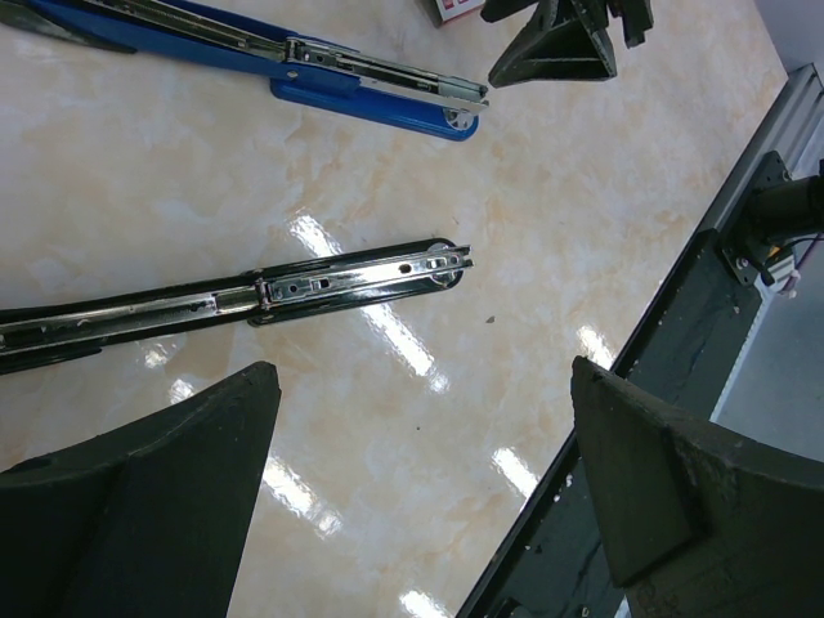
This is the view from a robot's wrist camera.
Measured along the approach axis, the fingertips are short of the blue stapler seen at (310, 71) by 8 inches.
To line up with the blue stapler seen at (310, 71), the gripper must shift left.
